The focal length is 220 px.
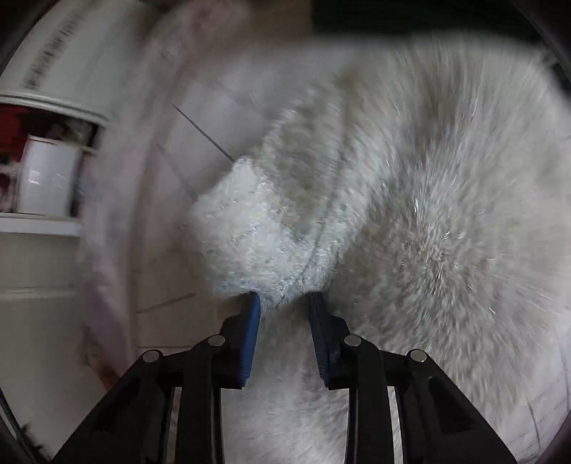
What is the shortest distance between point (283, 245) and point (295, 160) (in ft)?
0.17

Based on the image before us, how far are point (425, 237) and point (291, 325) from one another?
9.2 centimetres

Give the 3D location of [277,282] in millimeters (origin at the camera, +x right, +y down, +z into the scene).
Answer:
(-5, 22, 126)

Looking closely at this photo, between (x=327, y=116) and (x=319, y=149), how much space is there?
0.079ft

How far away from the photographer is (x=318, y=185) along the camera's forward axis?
115 millimetres

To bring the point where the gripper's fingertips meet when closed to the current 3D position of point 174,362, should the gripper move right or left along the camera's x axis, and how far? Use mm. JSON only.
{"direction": "left", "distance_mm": 43}

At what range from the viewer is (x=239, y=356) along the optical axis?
71mm

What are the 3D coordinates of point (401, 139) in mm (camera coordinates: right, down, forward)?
(65, -58, 101)

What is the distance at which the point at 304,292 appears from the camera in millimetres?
125

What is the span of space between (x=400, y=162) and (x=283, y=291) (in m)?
0.10

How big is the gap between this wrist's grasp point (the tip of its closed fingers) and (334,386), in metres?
0.07

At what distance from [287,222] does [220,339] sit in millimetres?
72

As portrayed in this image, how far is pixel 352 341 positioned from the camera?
75 mm

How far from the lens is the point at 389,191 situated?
0.11 metres

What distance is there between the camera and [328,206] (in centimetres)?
11.3

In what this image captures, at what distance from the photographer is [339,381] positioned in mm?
67

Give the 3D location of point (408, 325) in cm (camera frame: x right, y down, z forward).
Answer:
(6.8, 4.5, 10.1)

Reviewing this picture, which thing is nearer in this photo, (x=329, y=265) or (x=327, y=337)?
(x=327, y=337)

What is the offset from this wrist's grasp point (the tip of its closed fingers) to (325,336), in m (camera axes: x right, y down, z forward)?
(0.016, 0.002, -0.046)

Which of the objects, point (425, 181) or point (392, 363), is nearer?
point (392, 363)

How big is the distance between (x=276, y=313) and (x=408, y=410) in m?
0.10

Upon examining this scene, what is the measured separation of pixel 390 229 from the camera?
106mm

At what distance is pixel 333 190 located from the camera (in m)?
0.11

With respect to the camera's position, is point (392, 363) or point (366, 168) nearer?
point (392, 363)
